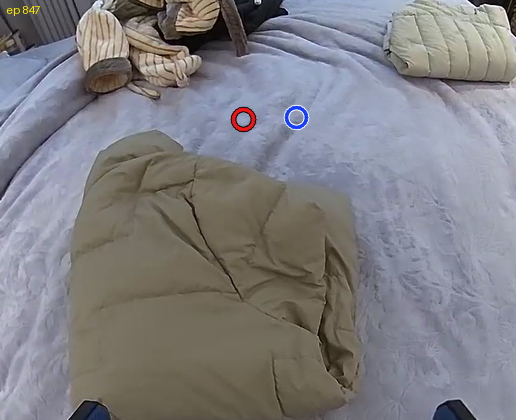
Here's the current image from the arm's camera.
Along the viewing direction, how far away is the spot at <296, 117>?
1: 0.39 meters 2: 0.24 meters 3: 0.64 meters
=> 3
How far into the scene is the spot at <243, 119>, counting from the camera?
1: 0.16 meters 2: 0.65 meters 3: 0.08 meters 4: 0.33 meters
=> 2
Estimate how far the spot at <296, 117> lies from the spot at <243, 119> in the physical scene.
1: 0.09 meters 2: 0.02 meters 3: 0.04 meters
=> 1
